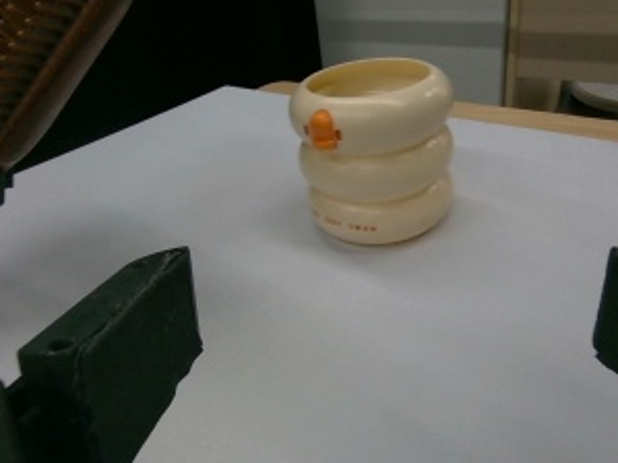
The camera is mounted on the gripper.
(1) Need depth of the point at (246, 404) from the camera. [cm] Return JSON.
Solution: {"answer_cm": 21.5}
(2) Need depth of the point at (251, 203) from the camera. [cm] Return JSON.
Solution: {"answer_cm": 37.6}
(3) Need depth of the point at (34, 296) from the camera. [cm] Return JSON.
Solution: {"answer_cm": 32.0}
(4) Need depth of the point at (40, 298) from the camera. [cm] Return JSON.
Solution: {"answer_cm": 31.7}
(5) Need depth of the point at (358, 416) from the camera. [cm] Return JSON.
Solution: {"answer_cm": 19.7}
(6) Need depth of the point at (112, 81) from the camera. [cm] Return JSON.
Solution: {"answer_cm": 137.5}
